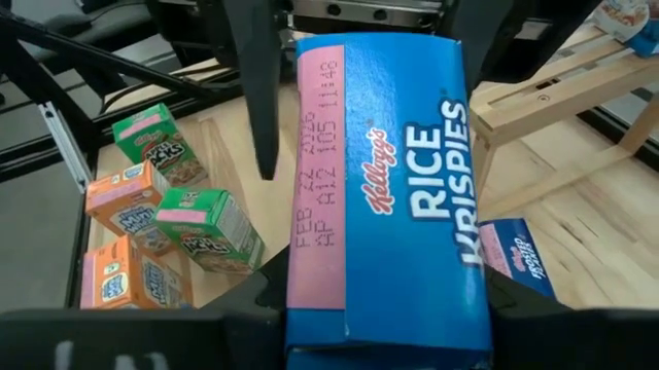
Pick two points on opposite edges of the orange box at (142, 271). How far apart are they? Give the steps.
Actual span ≈ 8.8 cm
Edges: (82, 272), (175, 271)
Span in the image = √((175 - 82)² + (272 - 271)²) = 93 px
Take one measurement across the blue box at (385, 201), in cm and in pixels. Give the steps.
Actual span ≈ 4.0 cm
Edges: (293, 201), (475, 201)
Span in the image = 475 - 293 = 182 px
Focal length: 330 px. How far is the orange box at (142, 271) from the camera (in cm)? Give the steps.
Distance from the camera = focal length × actual span / span in the image = 330 × 8.8 / 93 = 31.2 cm
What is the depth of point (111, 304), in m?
0.275
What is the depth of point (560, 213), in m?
0.395
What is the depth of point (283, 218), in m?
0.451
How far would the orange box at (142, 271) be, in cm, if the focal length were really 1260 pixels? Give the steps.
Distance from the camera = focal length × actual span / span in the image = 1260 × 8.8 / 93 = 119.2 cm
